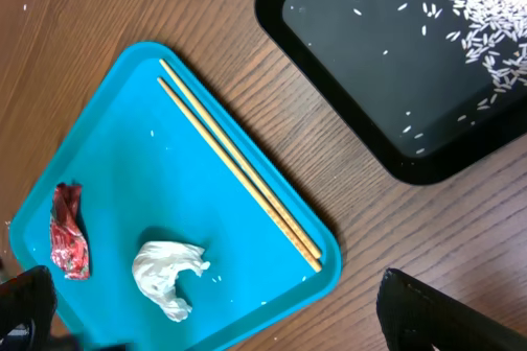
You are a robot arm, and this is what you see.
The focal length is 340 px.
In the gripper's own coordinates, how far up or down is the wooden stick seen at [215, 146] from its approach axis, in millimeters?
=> Down: 54 mm.
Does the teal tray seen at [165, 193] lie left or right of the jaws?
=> Left.
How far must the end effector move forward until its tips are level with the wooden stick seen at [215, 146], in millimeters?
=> 237 mm.
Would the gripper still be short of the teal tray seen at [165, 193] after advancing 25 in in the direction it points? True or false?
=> False.
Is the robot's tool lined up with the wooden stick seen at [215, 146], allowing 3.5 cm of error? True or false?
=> False.
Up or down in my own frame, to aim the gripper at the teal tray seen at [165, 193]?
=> Down.
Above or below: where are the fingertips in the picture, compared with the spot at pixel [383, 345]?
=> Above.
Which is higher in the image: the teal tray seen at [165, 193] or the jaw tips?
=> The teal tray seen at [165, 193].
